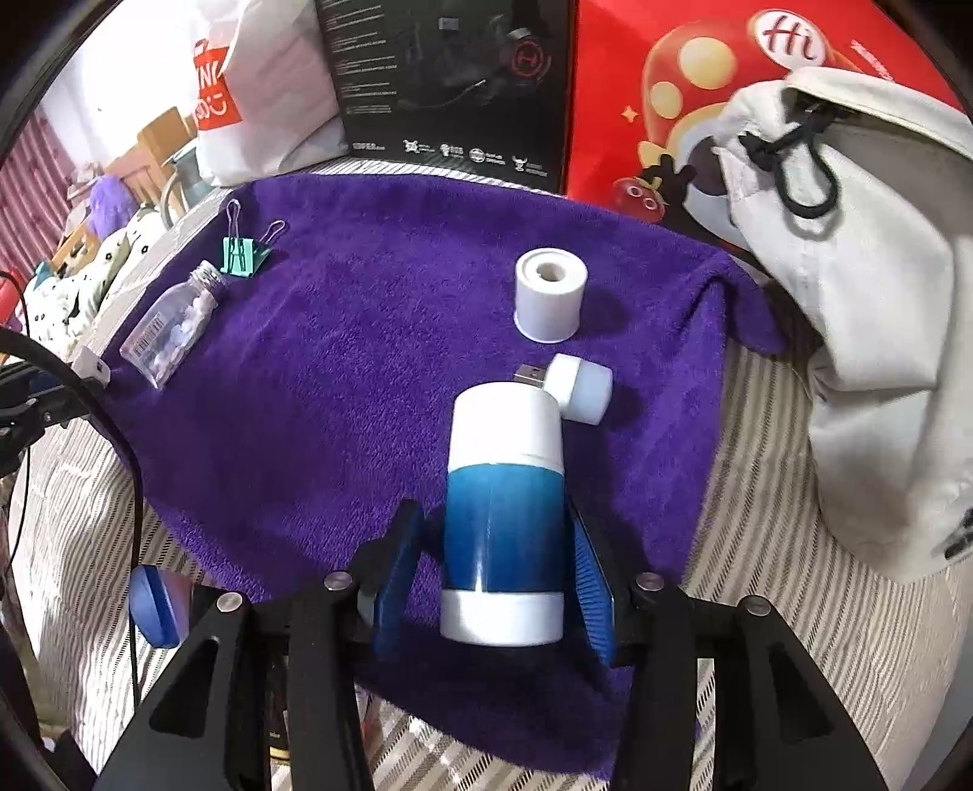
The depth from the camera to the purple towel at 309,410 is 15.1 centimeters.
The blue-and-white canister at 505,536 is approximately 3.3 centimeters in width.
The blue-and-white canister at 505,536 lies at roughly 9.2 centimeters from the camera.
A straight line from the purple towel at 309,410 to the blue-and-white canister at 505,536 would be 10.8 centimeters long.
